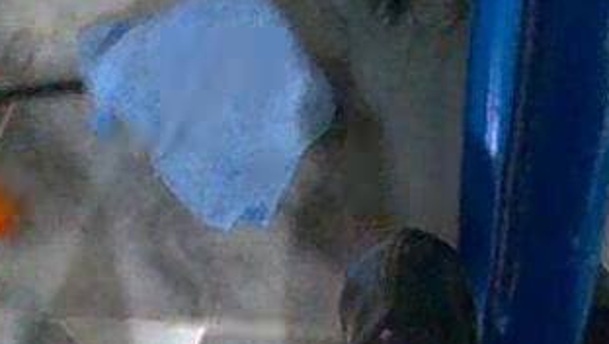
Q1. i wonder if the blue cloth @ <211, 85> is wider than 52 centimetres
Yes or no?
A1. No

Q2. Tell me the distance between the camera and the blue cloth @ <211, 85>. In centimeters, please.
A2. Roughly 75.7 centimetres

